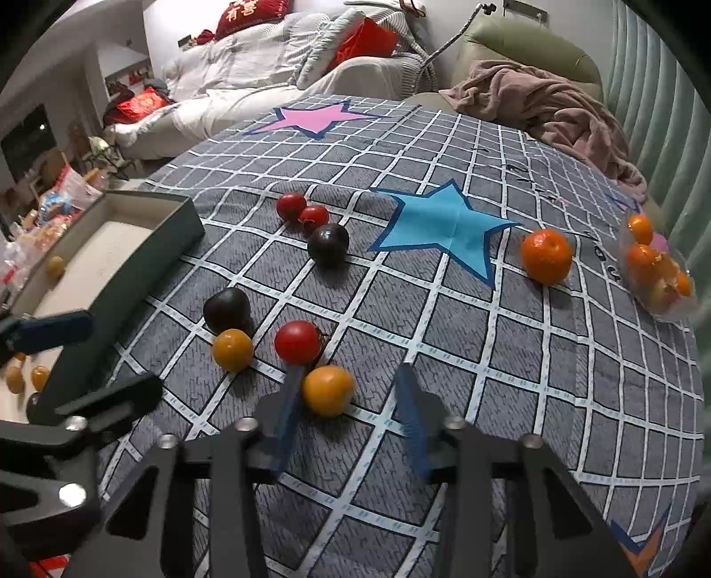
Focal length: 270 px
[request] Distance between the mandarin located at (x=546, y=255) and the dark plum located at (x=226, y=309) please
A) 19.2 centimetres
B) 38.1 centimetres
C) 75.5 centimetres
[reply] A
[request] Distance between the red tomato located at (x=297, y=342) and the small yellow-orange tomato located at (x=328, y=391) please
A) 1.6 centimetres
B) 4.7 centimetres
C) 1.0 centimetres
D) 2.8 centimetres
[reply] D
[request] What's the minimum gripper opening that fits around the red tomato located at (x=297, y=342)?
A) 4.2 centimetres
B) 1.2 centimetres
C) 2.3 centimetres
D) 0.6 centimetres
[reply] C
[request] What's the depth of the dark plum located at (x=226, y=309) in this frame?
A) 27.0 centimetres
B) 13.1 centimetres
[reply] B
